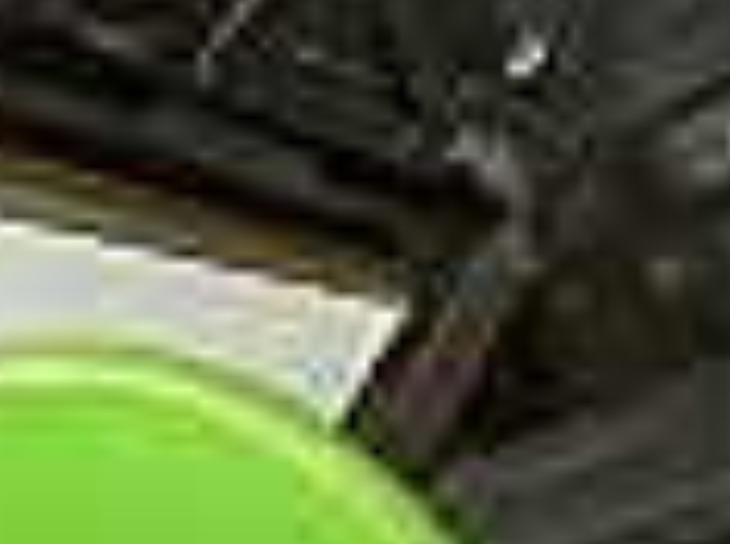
Weighing the spot at pixel <167, 364> against the spot at pixel <389, 315> for camera distance, the nearer is the spot at pixel <167, 364>.
In camera coordinates, the spot at pixel <191, 315> has a depth of 675 millimeters.
The photo places the spot at pixel <191, 340> at a depth of 700 millimeters.
